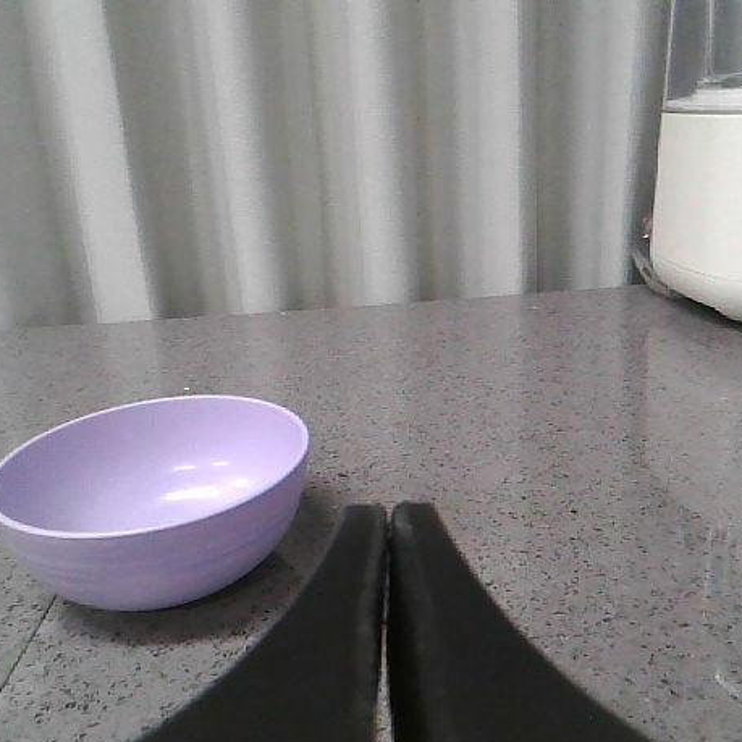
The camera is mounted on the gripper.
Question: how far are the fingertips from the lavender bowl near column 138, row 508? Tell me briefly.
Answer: 11.9 in, roughly.

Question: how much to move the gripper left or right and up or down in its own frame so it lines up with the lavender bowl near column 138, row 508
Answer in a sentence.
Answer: It's 4.8 in left and 5.4 in down in the gripper's frame.

